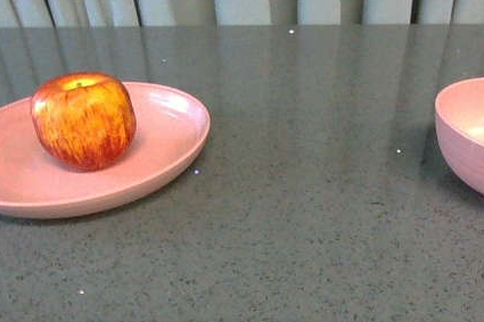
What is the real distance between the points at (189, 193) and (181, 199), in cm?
0.8
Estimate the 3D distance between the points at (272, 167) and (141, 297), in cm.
15.4
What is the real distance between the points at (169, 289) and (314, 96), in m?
0.29
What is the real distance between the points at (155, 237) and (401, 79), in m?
0.37
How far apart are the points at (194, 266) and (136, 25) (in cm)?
55.8
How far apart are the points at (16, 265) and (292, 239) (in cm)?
16.9
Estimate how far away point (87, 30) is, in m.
0.71
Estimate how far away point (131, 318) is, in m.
0.24
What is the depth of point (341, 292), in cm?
24.9
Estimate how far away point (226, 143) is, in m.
0.39
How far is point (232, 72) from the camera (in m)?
0.54
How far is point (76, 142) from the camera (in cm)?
31.4
